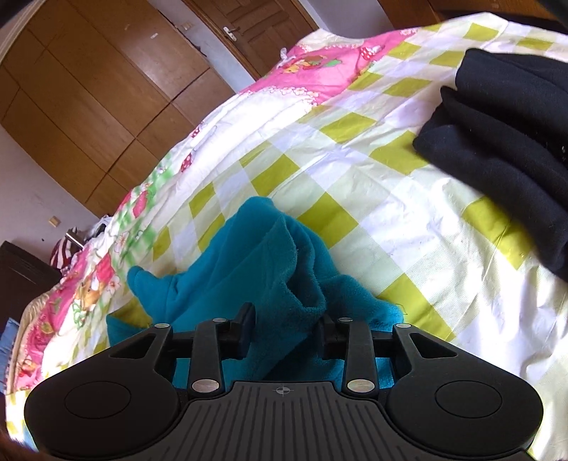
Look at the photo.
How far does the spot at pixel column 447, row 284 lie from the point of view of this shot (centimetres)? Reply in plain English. Looking through the camera, the spot at pixel column 447, row 284 is about 13.5 cm away.
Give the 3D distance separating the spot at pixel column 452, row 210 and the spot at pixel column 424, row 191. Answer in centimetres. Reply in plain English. The real-world distance between the spot at pixel column 452, row 210 and the spot at pixel column 424, row 191 is approximately 2.9 cm.
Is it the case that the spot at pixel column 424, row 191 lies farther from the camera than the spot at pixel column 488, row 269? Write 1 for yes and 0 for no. 1
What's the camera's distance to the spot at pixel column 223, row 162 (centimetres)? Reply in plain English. From where the picture was taken, the spot at pixel column 223, row 162 is about 43.4 cm away.
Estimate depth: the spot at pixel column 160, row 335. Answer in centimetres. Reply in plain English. The image puts the spot at pixel column 160, row 335 at a depth of 7.7 cm.
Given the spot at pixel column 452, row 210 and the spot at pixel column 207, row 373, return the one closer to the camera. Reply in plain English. Of the spot at pixel column 452, row 210 and the spot at pixel column 207, row 373, the shallower in depth is the spot at pixel column 207, row 373.
